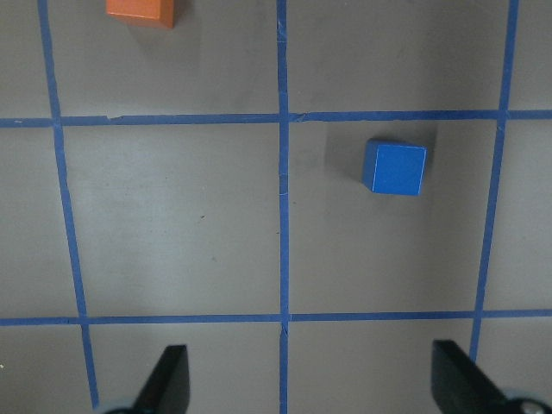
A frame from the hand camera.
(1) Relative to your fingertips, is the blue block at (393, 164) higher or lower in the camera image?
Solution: Higher.
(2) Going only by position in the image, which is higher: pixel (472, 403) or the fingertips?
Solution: The fingertips.
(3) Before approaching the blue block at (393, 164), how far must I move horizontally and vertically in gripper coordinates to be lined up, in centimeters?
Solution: Right 10.2 centimeters / up 7.3 centimeters.
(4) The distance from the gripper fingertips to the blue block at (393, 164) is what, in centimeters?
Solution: 27.8 centimeters.
